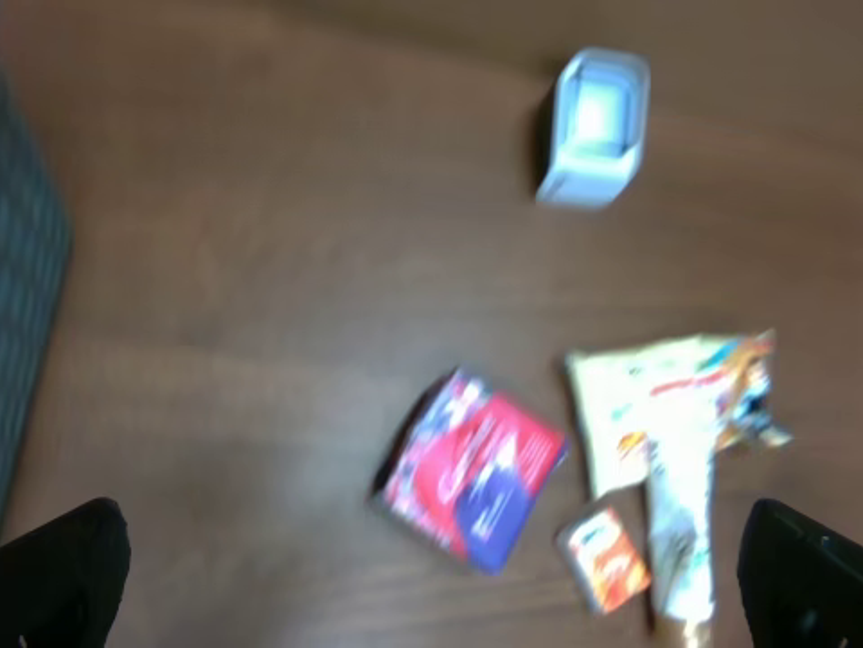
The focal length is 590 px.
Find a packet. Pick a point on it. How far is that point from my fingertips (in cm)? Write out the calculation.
Where the fingertips would meet: pixel (417, 532), depth ≈ 9.5 cm
Packet: pixel (462, 477), depth ≈ 47.2 cm
Forward = object depth - fingertip depth = 47.2 - 9.5 = 37.7 cm
Right of the fingertips ≈ 3.3 cm
Down from the fingertips ≈ 8.9 cm
Distance = √(forward² + right² + down²) = √(37.7² + 3.3² + 8.9²) = 38.9 cm
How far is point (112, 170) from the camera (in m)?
0.535
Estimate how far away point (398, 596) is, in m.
0.495
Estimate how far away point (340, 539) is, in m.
0.497
